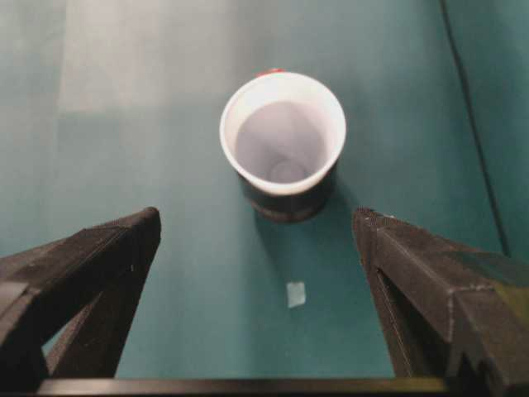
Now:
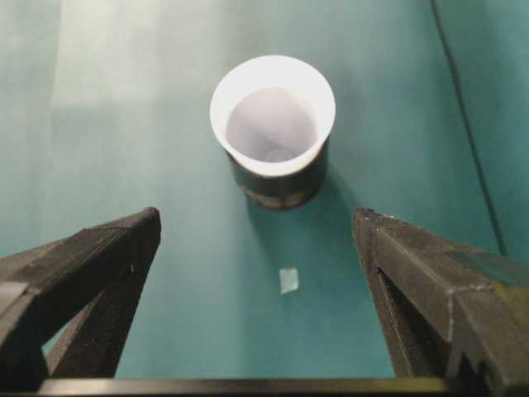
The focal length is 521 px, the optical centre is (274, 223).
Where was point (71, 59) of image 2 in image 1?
[76, 64]
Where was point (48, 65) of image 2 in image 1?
[53, 70]
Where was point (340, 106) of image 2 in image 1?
[347, 118]
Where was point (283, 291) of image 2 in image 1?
[290, 305]
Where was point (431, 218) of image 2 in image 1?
[436, 233]
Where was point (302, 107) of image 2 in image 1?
[311, 122]
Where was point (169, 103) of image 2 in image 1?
[175, 112]
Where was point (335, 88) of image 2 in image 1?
[343, 100]
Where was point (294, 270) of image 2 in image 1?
[301, 284]
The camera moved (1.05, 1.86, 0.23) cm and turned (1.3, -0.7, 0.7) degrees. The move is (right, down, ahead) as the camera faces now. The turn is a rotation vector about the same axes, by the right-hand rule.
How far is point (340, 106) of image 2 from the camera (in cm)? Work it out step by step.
Same point in image 1: (347, 118)
Lens distortion: small
Corrected for the turn = (347, 118) rotated by (-1.3, 0.7, -0.7) degrees = (352, 129)
Disparity in y = 129 - 106 = 23 px
Pixels from centre = 129 - 223 = -94 px
Depth = (focal length × move down - pixels from centre × move ahead) / disparity = (521 × 1.86 - (-94) × 0.23) / 23 = (969.06 - (-21.62)) / 23 = 990.68 / 23 = 43.1 cm
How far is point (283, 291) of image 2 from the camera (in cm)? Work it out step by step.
Same point in image 1: (290, 305)
Lens distortion: small
Corrected for the turn = (290, 305) rotated by (-1.3, 0.7, -0.7) degrees = (298, 317)
Disparity in y = 317 - 291 = 26 px
Pixels from centre = 317 - 223 = 94 px
Depth = (focal length × move down - pixels from centre × move ahead) / disparity = (521 × 1.86 - 94 × 0.23) / 26 = (969.06 - 21.62) / 26 = 947.44 / 26 = 36.4 cm
